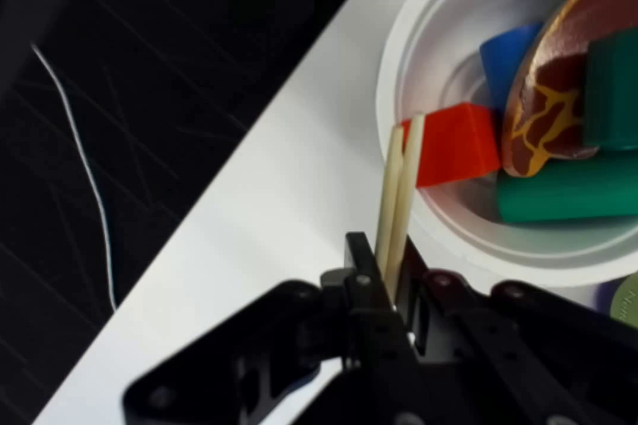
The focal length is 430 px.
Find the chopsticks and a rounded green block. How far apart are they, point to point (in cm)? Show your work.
Chopsticks: pixel (406, 189), depth: about 14.8 cm
Rounded green block: pixel (578, 188), depth: about 19.7 cm
Difference in the image plane: about 9.0 cm
Depth difference = 19.7 - 14.8 = 4.9 cm
Straight-line distance = sqrt(difference in the image plane^2 + depth difference^2) = sqrt(9.0^2 + 4.9^2) = 10.2 cm
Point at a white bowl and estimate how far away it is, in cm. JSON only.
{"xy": [542, 272], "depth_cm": 19.3}
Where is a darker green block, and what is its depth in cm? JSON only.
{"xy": [634, 88], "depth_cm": 16.1}
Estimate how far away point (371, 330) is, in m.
0.097
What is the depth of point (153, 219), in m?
1.040
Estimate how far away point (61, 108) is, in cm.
101.7
